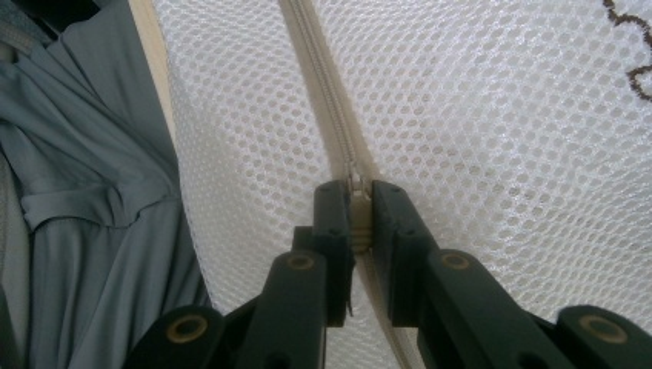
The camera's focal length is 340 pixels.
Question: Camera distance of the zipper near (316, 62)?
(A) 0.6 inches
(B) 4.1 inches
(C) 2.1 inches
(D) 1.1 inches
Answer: B

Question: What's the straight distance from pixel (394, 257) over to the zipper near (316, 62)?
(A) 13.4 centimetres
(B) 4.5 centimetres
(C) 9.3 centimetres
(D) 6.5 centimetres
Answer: D

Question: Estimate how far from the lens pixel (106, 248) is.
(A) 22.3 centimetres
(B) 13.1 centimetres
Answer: A

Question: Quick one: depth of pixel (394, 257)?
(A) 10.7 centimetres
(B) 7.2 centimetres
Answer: B

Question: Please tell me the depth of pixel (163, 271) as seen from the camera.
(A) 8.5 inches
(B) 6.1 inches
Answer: A

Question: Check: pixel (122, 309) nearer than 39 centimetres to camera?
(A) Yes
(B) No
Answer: A

